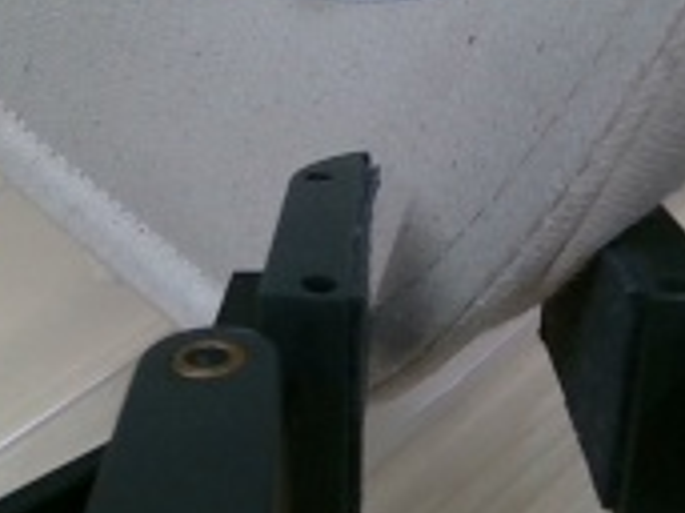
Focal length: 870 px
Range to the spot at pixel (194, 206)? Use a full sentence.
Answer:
Seen from the camera, the spot at pixel (194, 206) lies at a depth of 15.8 cm.
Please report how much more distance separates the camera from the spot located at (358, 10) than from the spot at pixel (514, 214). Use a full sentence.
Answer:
Relative to the spot at pixel (514, 214), the spot located at (358, 10) is further back by 4.1 cm.
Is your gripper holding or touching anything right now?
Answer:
The dark finger in the middle appears to be against or very near the pale fabric-like item, but it isn't clear whether it is gripping it.
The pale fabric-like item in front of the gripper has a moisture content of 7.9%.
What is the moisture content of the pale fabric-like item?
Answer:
7.9%
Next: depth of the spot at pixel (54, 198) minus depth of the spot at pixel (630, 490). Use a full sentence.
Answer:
The additional distance from the camera to the spot at pixel (54, 198), beyond the spot at pixel (630, 490), is 8.7 cm.
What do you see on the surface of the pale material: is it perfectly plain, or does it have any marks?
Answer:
It is a light greyish-white with small dark specks scattered over it, and some lines running along its right side.
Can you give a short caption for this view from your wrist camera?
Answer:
Dark gripper fingers by a pale, speckled fabric item
